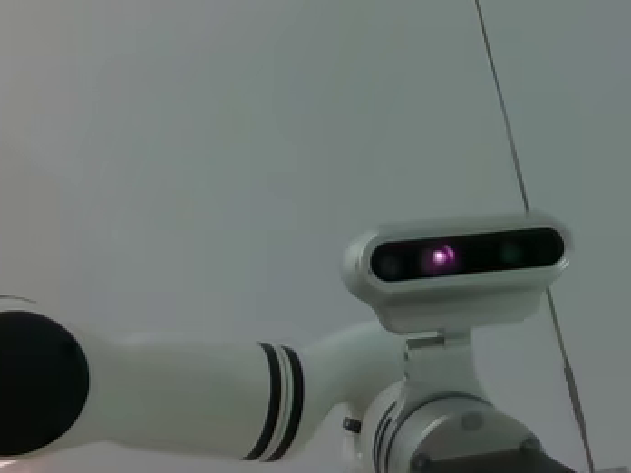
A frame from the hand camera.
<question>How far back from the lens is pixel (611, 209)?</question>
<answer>About 77 cm</answer>
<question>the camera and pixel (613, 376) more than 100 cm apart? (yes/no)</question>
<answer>No</answer>
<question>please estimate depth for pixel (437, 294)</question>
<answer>About 47 cm</answer>
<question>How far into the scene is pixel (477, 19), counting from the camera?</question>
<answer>About 77 cm</answer>
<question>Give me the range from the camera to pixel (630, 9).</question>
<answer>About 77 cm</answer>
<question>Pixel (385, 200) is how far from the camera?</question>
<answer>About 77 cm</answer>
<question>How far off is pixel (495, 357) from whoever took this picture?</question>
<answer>About 77 cm</answer>
